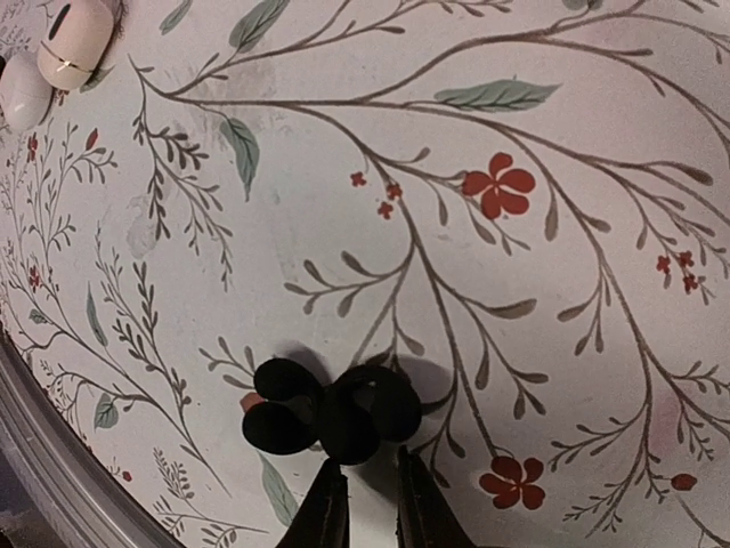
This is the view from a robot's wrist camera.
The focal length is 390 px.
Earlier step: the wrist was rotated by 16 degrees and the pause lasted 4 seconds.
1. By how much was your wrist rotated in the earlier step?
My wrist was rotated by 16 degrees.
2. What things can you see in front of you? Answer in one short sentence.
I can see a floral-patterned surface, a dark object with rounded lobes, pale rounded objects in a corner, and thin black gripper tips.
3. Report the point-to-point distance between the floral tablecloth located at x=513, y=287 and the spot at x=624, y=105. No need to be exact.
~2 inches
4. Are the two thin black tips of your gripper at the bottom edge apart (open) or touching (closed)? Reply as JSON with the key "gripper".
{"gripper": "open"}
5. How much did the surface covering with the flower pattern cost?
Can't tell from the photo.
